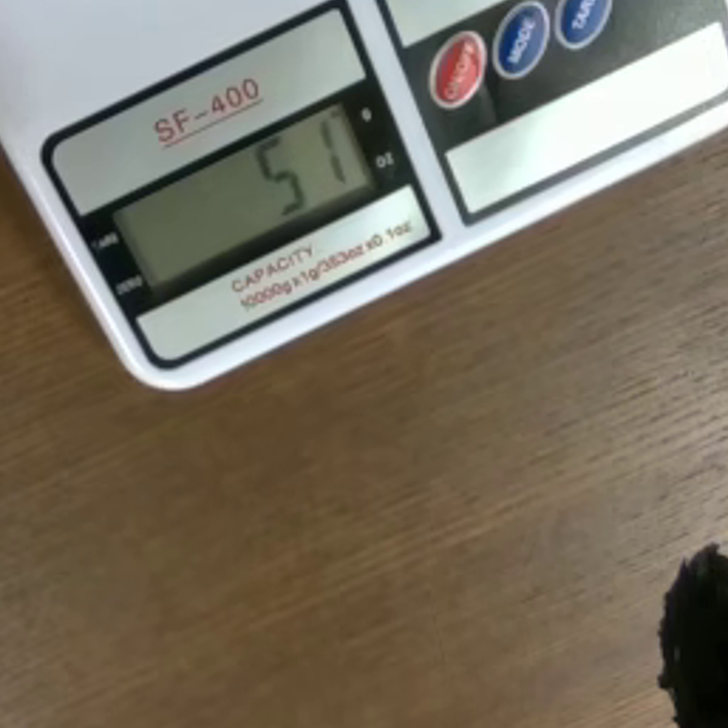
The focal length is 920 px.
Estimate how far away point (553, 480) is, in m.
0.226
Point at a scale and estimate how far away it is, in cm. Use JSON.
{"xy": [341, 9], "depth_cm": 18.2}
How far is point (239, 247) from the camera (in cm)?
19.2
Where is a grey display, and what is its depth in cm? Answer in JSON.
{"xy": [290, 174], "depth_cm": 19.0}
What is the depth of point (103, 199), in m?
0.186
